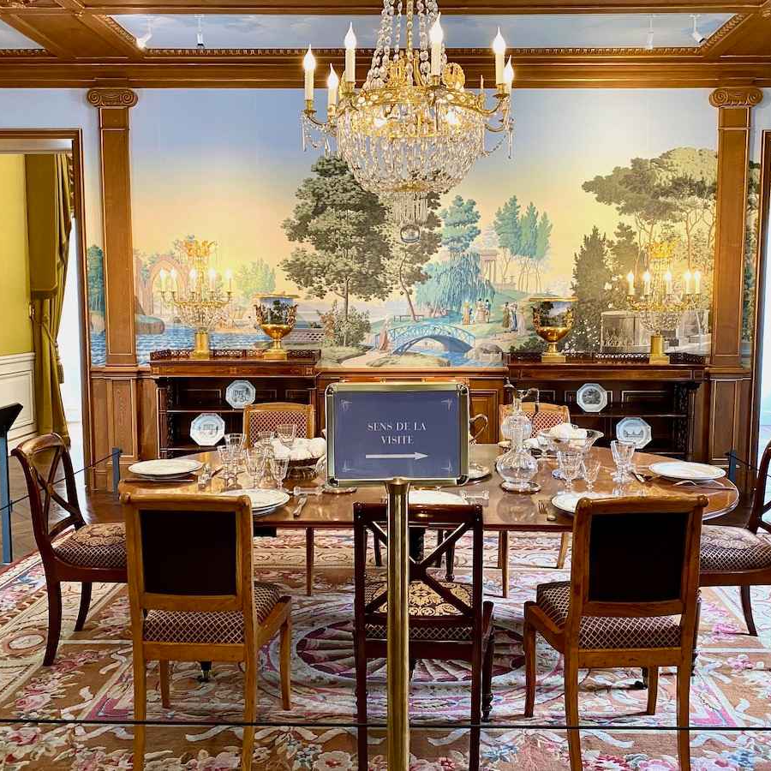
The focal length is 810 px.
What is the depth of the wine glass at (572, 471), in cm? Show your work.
Opposite edges: (569, 451), (569, 490)
Actual span: about 17.1 cm
Span in the image = 490 - 451 = 39 px
Distance = focal length * actual span / span in the image = 810 * 17.1 / 39 = 355.2 cm
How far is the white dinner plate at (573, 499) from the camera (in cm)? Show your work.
Opposite edges: (552, 497), (609, 497)
Actual span: about 22.0 cm
Span in the image = 609 - 552 = 57 px
Distance = focal length * actual span / span in the image = 810 * 22.0 / 57 = 312.6 cm
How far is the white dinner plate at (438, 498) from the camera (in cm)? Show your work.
Opposite edges: (408, 499), (467, 501)
Actual span: about 23.0 cm
Span in the image = sqrt((467 - 408)^2 + (501 - 499)^2) = 59 px
Distance = focal length * actual span / span in the image = 810 * 23.0 / 59 = 315.8 cm
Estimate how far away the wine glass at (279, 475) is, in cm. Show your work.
Opposite edges: (279, 457), (279, 489)
Actual span: about 13.3 cm
Span in the image = 489 - 457 = 32 px
Distance = focal length * actual span / span in the image = 810 * 13.3 / 32 = 336.7 cm
